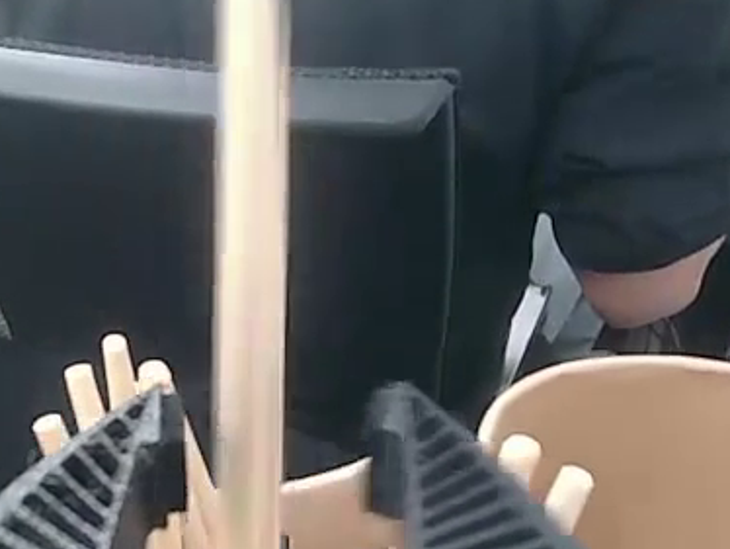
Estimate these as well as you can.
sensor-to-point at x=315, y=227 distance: 0.401m
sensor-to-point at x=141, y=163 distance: 0.392m
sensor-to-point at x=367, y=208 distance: 0.393m
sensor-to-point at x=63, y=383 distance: 0.411m
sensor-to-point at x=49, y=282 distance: 0.448m
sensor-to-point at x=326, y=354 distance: 0.466m
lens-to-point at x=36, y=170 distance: 0.410m
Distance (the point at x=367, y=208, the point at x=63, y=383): 0.168m
